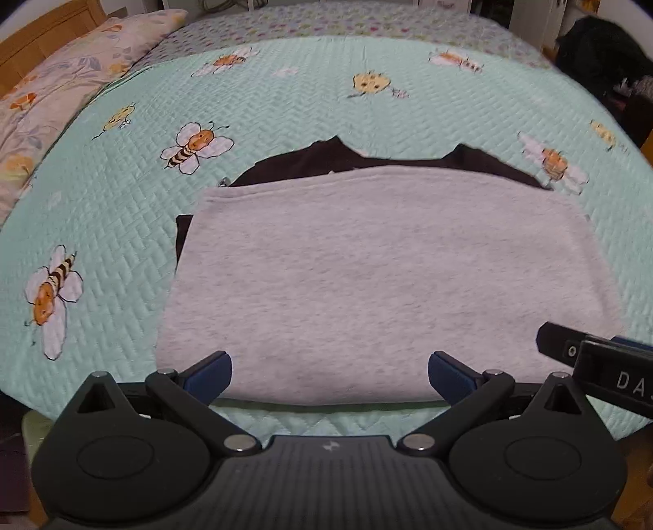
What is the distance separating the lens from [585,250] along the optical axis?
25.3 cm

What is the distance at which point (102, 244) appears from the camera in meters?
0.318

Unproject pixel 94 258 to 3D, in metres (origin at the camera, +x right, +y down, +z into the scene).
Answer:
(-0.309, -0.029, 0.308)

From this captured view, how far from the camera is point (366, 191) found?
311 mm

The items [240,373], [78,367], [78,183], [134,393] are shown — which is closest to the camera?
[134,393]

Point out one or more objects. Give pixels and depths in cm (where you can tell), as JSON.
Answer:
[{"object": "dark brown garment", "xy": [309, 161], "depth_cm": 33.1}, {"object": "floral pillow", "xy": [61, 85]}, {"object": "bee-patterned quilt", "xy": [285, 94], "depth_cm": 46.3}, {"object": "folded grey garment", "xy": [379, 277], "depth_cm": 25.4}]

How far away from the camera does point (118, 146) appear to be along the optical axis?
439mm

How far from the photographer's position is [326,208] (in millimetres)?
298

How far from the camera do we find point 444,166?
1.114 ft

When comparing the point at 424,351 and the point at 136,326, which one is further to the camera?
the point at 136,326

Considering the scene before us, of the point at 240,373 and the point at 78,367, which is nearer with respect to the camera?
the point at 240,373

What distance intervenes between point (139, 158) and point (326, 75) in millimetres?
381

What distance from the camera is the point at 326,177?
31.7 centimetres

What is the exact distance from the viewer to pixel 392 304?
0.784 feet

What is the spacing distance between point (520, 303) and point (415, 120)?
323 mm

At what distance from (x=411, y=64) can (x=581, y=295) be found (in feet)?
1.908

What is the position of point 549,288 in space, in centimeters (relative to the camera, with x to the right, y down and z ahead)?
(21.3, 0.7, 24.1)

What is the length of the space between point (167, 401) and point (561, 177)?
525 millimetres
